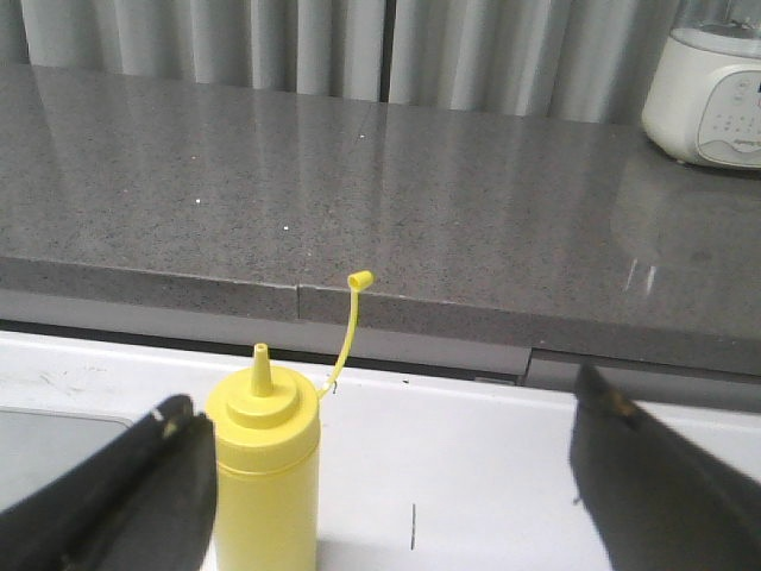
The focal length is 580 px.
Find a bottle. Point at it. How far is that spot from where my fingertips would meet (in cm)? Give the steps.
Where the fingertips would meet: at (392, 432), depth ≈ 11.7 cm
Bottle: at (263, 409), depth ≈ 29.2 cm
Ahead = object depth - fingertip depth = 29.2 - 11.7 = 17.5 cm
Right of the fingertips ≈ -6.0 cm
Down from the fingertips ≈ 3.7 cm
Distance = √(ahead² + right² + down²) = √(17.5² + (-6.0)² + 3.7²) = 18.9 cm
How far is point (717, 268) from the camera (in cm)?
61.6
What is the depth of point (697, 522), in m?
0.073
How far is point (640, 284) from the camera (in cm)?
57.5
